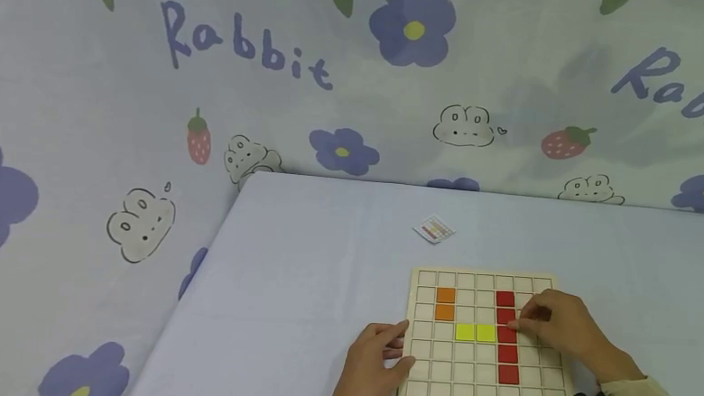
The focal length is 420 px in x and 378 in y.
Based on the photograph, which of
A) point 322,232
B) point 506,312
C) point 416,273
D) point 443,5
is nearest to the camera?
point 443,5

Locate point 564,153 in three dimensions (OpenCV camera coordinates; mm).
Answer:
(325, -79, 600)

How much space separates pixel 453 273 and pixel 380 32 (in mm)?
381

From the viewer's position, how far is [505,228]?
65.6 cm

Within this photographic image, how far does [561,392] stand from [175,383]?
0.477 meters

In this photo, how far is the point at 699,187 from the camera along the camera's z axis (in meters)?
0.592

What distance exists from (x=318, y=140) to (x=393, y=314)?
0.341 meters

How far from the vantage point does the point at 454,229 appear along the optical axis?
670 mm

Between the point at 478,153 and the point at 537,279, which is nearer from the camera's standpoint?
the point at 537,279

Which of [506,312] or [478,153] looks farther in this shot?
[478,153]

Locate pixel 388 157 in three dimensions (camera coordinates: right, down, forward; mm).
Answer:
(61, -76, 709)

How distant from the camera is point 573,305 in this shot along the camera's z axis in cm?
47.9

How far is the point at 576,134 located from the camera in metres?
0.565

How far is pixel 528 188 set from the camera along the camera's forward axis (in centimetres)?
69.3

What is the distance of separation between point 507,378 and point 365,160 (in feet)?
1.428

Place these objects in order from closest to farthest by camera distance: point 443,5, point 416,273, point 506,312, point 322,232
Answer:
point 443,5 → point 506,312 → point 416,273 → point 322,232

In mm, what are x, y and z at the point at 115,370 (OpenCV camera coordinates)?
(-275, 229, 559)

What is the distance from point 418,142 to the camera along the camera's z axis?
2.181 ft

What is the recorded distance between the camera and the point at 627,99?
498mm

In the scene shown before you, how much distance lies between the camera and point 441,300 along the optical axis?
0.582 meters

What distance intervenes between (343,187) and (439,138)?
8.36 inches

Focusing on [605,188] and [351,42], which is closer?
[351,42]

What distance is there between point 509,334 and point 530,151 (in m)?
0.310
